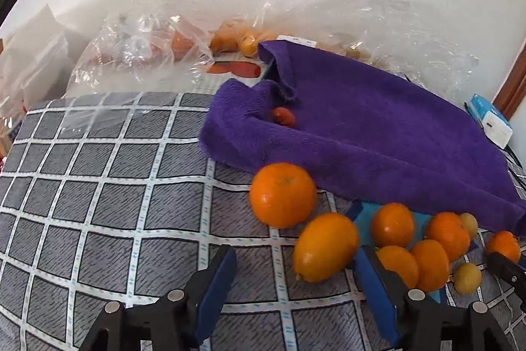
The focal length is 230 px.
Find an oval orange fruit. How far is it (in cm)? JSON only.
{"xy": [325, 246], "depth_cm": 11.4}
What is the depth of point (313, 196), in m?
0.136
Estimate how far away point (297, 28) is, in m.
0.294
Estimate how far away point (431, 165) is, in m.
0.221
